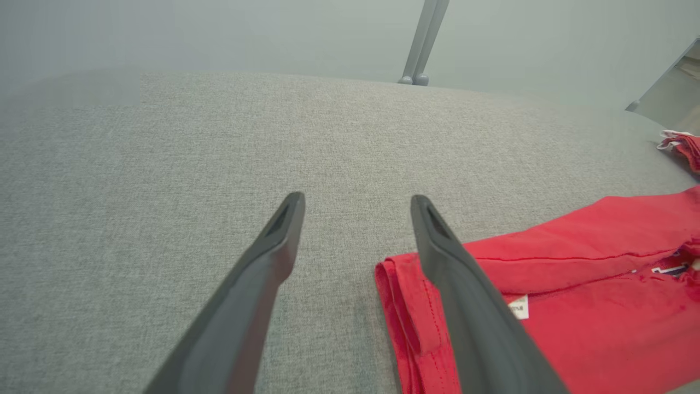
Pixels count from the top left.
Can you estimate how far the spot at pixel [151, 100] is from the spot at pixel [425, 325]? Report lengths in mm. 306 millimetres
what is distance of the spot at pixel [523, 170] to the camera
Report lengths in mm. 268 millimetres
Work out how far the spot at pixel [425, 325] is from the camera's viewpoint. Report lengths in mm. 136 millimetres
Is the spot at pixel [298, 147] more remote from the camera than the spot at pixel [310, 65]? no
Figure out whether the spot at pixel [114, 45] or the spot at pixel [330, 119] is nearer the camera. the spot at pixel [330, 119]
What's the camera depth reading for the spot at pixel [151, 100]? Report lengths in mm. 256 millimetres
